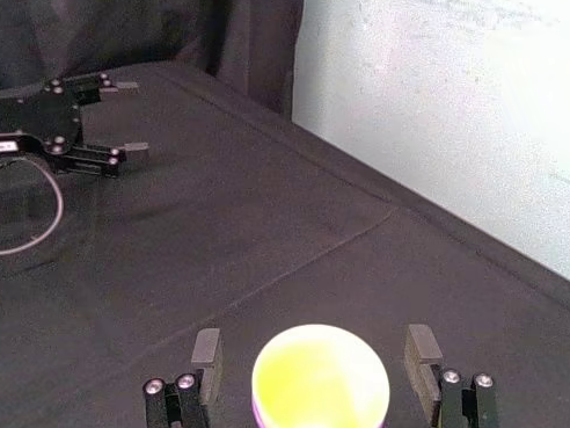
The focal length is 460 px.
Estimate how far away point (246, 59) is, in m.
0.93
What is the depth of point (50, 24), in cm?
73.0
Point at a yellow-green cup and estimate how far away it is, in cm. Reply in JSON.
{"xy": [328, 364], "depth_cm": 22.9}
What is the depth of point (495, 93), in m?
0.68
